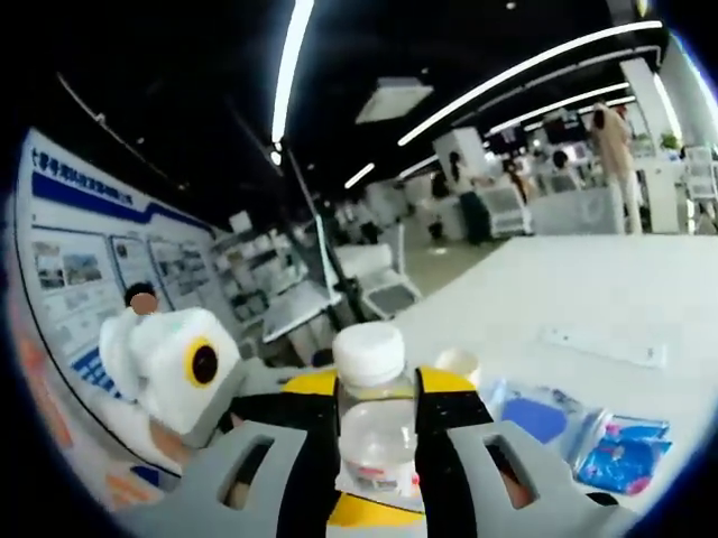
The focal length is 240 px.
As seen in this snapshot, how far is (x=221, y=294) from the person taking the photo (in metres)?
3.709

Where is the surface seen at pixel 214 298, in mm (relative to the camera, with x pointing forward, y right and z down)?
(3425, -2716, 635)

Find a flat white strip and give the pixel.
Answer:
[600, 344]

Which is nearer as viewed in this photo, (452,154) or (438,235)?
(452,154)

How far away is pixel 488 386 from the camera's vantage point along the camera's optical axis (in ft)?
1.118

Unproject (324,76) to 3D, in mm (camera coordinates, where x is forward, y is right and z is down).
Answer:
(2178, -571, -2224)

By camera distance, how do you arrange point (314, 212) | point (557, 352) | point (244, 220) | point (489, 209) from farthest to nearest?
point (244, 220) > point (489, 209) > point (314, 212) > point (557, 352)

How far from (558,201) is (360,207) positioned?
4088 millimetres

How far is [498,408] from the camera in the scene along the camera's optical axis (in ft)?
0.911

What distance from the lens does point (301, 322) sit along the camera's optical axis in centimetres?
64.0

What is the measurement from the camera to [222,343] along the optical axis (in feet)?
0.349

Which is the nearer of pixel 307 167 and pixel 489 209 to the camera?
pixel 489 209

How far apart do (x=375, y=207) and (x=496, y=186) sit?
2725 millimetres

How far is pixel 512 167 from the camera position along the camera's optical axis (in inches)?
87.08

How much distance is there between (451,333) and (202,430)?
0.562 meters

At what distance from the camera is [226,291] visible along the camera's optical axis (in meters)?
3.973

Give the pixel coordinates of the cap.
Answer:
(368, 351)

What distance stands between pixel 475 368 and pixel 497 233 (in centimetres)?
257.5

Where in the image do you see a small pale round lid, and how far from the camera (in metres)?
[458, 361], 0.360 metres

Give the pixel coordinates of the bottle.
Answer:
(374, 433)

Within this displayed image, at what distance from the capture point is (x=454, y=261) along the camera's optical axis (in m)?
3.412

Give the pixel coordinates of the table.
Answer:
(585, 280)
